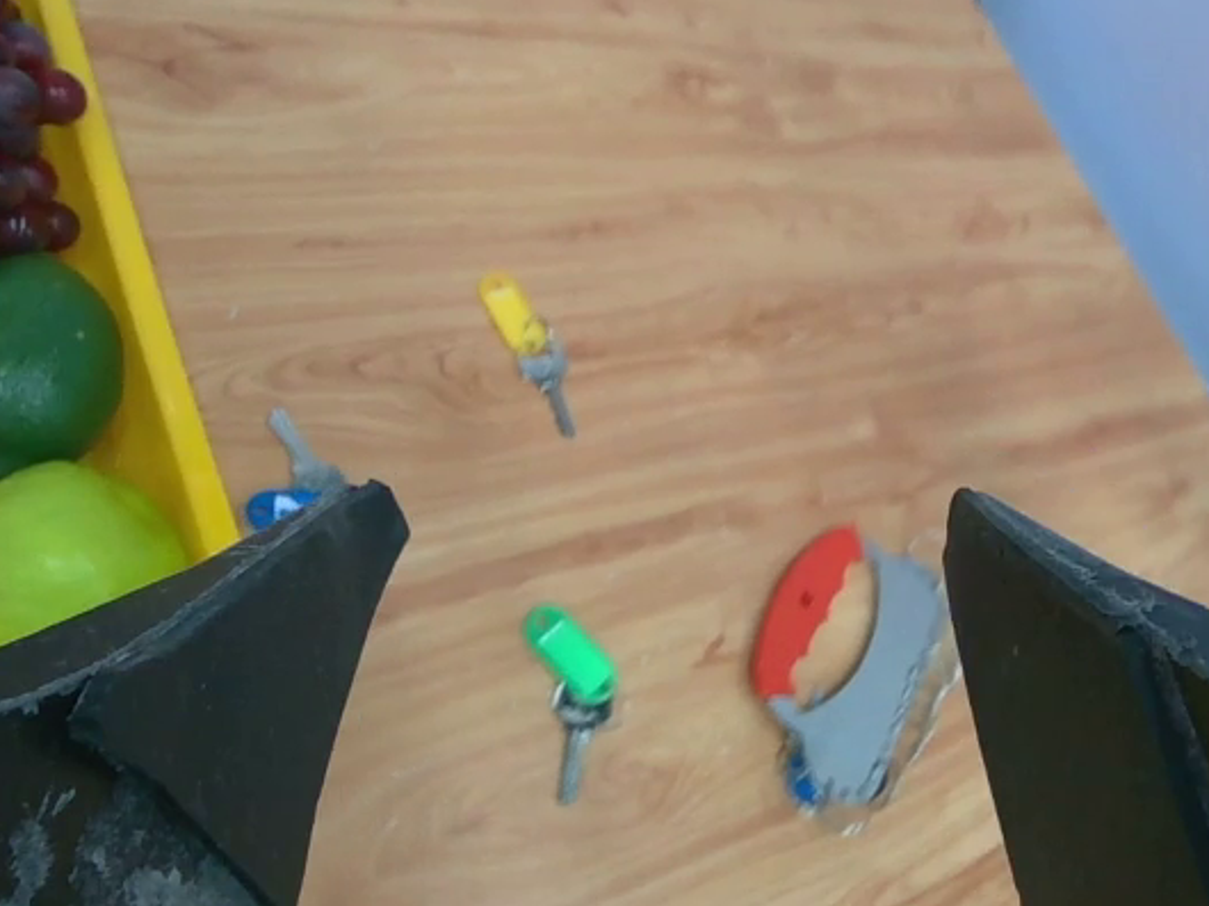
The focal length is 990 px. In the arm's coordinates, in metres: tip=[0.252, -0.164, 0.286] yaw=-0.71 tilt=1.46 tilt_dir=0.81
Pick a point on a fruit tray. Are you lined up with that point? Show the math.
Fruit tray: at (156, 450)
Where the gripper would land, going straight down: (353, 802)
Error right in the picture: about -0.095 m
Error up in the picture: about 0.103 m
Picture right, in the arm's axes = (cos(yaw), sin(yaw)) = (cos(-0.71), sin(-0.71)) = (0.758, -0.652)
Picture up, in the arm's axes = (-sin(yaw), cos(yaw)) = (0.652, 0.758)
Move = error right * picture right + error up * picture up = -0.095 * (0.758, -0.652) + 0.103 * (0.652, 0.758) = (-0.005, 0.140) m
New position = tip + move = (0.252, -0.164) + (-0.005, 0.140) = (0.247, -0.024) m
Distance to move = sqrt((-0.005)^2 + 0.140^2) = 0.140 m
Lined up (within 0.02 m)? 0.140 >= 0.02, so no
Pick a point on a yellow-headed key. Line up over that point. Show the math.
Yellow-headed key: at (518, 325)
Where the gripper would land, going straight down: (353, 802)
Error right in the picture: about 0.043 m
Error up in the picture: about 0.227 m
Picture right, in the arm's axes = (cos(yaw), sin(yaw)) = (cos(-0.71), sin(-0.71)) = (0.758, -0.652)
Picture up, in the arm's axes = (-sin(yaw), cos(yaw)) = (0.652, 0.758)
Move = error right * picture right + error up * picture up = 0.043 * (0.758, -0.652) + 0.227 * (0.652, 0.758) = (0.181, 0.144) m
New position = tip + move = (0.252, -0.164) + (0.181, 0.144) = (0.433, -0.020) m
Distance to move = sqrt(0.181^2 + 0.144^2) = 0.231 m
Lined up already (within 0.02 m)? 0.231 >= 0.02, so no
